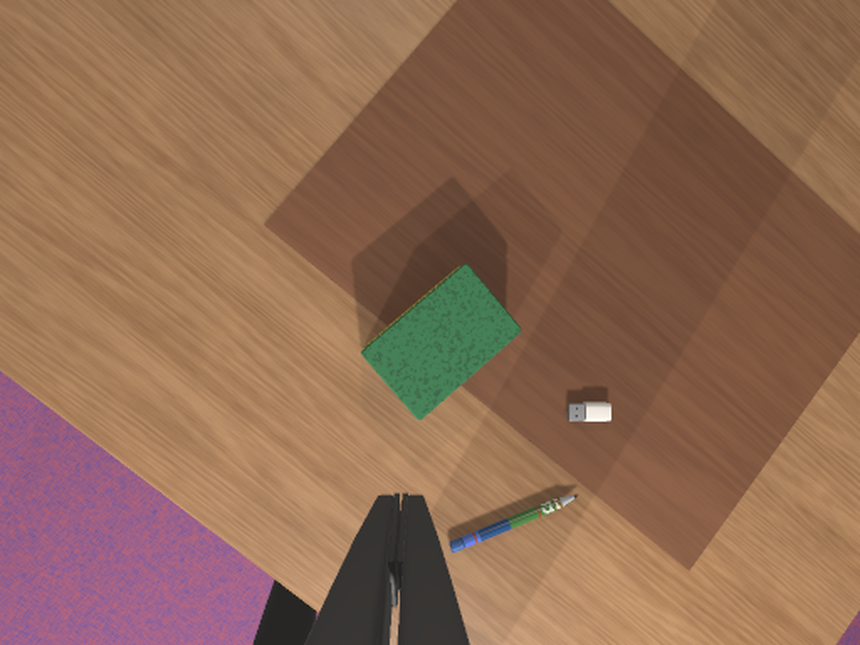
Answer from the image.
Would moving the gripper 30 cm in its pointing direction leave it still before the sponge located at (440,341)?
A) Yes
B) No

B

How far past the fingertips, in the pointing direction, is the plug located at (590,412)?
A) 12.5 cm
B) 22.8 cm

B

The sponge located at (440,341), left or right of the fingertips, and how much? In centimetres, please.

1.2 cm right

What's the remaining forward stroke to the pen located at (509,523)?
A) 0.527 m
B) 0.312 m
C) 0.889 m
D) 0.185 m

D

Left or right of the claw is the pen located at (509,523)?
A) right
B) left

A

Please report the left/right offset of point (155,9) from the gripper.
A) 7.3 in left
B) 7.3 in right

A

